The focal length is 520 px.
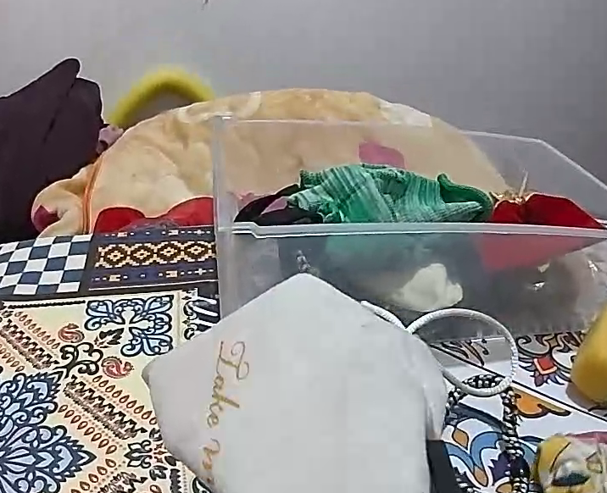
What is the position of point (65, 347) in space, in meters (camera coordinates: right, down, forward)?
(-0.126, 0.048, 0.250)

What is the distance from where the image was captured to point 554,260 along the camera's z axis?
0.25m

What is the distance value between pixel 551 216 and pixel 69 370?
0.947 feet

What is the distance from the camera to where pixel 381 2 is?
5.086 ft

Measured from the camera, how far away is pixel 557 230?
23.9 centimetres

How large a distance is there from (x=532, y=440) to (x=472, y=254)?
93mm

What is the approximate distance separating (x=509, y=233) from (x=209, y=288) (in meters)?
0.17

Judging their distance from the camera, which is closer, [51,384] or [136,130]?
[51,384]

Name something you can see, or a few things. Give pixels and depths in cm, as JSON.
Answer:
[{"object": "white cloth pouch", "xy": [309, 449], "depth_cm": 9.5}]

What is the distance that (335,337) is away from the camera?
11.9 cm

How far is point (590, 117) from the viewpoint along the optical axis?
1.91 m

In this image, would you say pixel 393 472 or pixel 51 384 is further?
pixel 51 384

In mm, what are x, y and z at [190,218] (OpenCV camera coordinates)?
(-116, -30, 530)

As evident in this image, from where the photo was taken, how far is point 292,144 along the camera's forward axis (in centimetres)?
35.6

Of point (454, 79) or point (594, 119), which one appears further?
point (594, 119)

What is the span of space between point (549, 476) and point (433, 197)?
16.9 centimetres

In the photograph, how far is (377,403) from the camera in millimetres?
106

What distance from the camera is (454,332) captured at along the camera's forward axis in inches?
10.49
